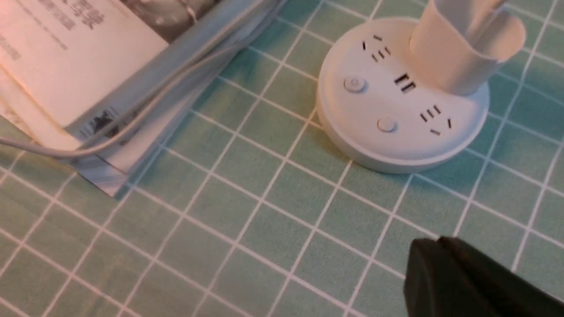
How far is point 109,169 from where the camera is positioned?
0.318m

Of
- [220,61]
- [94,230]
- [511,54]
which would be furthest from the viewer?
[220,61]

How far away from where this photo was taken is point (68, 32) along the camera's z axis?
32.3 cm

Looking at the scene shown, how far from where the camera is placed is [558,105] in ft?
1.112

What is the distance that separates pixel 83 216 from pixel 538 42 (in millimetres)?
415

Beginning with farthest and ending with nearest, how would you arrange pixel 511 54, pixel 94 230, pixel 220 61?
1. pixel 220 61
2. pixel 94 230
3. pixel 511 54

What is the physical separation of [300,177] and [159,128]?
0.121 metres

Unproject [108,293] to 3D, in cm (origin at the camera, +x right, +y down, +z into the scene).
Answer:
(-12.7, 9.7, 29.6)

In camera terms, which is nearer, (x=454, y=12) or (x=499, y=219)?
(x=454, y=12)

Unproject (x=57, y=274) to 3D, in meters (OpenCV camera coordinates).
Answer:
(-0.167, 0.084, 0.300)

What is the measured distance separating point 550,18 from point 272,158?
28.9cm

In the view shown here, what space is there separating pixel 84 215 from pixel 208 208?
96mm

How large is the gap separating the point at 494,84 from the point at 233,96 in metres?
0.224

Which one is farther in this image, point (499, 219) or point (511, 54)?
point (499, 219)

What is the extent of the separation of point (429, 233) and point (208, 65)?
22.6cm

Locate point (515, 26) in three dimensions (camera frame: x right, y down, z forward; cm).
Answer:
(15.5, -9.1, 26.6)

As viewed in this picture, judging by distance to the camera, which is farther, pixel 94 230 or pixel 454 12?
pixel 94 230

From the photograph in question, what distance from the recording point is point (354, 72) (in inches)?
12.42

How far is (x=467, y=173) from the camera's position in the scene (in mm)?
321

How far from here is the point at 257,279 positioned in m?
0.298

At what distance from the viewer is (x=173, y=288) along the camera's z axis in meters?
0.296

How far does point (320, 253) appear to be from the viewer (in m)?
0.303

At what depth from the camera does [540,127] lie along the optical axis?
1.091 ft
